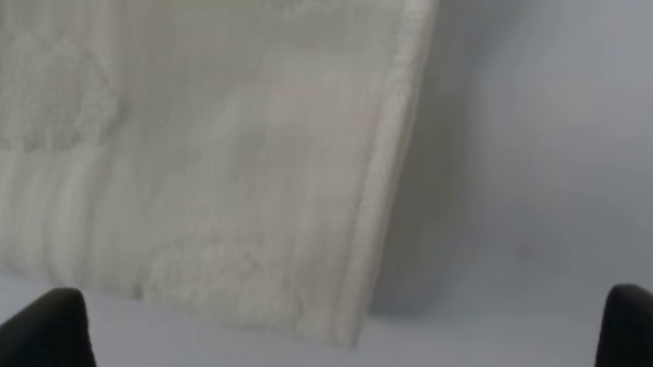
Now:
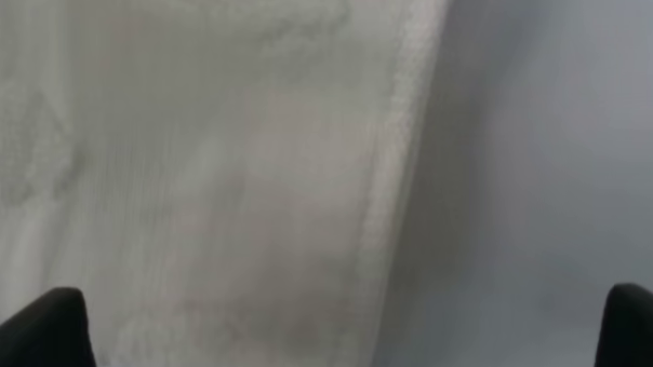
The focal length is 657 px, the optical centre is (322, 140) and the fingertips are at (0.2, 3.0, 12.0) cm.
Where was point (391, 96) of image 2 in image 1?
[394, 55]
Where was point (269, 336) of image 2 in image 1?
[284, 267]
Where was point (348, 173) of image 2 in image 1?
[355, 123]
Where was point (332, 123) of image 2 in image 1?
[341, 80]
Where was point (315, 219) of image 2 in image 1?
[325, 163]
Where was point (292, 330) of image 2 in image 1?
[304, 262]
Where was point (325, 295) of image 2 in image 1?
[333, 230]
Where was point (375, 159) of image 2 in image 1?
[379, 111]
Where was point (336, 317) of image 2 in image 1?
[343, 248]
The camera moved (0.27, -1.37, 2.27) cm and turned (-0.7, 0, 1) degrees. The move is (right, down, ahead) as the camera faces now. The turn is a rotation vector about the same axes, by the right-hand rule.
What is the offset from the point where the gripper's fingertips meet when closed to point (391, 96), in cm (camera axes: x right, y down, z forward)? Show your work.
Same point in image 1: (394, 55)
Lens distortion: small
With the camera's turn undone = (394, 55) rotated by (0.7, 0, -1) degrees = (393, 46)
Parallax in y = 46 - 96 = -50 px
Pixels from centre = 46 - 140 = -94 px
Depth = (focal length * move down - pixels from centre * move ahead) / parallax = (657 * (-1.37) - (-94) * 2.27) / (-50) = (-900.09 - (-213.38)) / (-50) = -686.71 / (-50) = 13.7 cm
Right of the camera = (x - centre x) * depth / focal length = (391 - 322) * 13.7 / 657 = 1.4 cm
Down from the camera = (y - centre y) * depth / focal length = (96 - 140) * 13.7 / 657 = -0.9 cm
Offset = (right, down, depth) - fingertips = (1.4, -0.9, 13.7) - (0.2, 3.0, 12.0) = (1.2, -3.9, 1.7) cm
Would the fingertips close on that exact spot? no
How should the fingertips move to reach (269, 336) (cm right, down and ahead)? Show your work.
Same point in image 1: (284, 267)
Lens distortion: small
With the camera's turn undone = (284, 267) rotated by (0.7, 0, -1) degrees = (286, 259)
Parallax in y = 259 - 336 = -77 px
Pixels from centre = 259 - 140 = 119 px
Depth = (focal length * move down - pixels from centre * move ahead) / parallax = (657 * (-1.37) - 119 * 2.27) / (-77) = (-900.09 - 270.13) / (-77) = -1170.22 / (-77) = 15.2 cm
Right of the camera = (x - centre x) * depth / focal length = (269 - 322) * 15.2 / 657 = -1.2 cm
Down from the camera = (y - centre y) * depth / focal length = (336 - 140) * 15.2 / 657 = 4.5 cm
Offset = (right, down, depth) - fingertips = (-1.2, 4.5, 15.2) - (0.2, 3.0, 12.0) = (-1.4, 1.5, 3.2) cm
Would the fingertips close on that exact spot? no
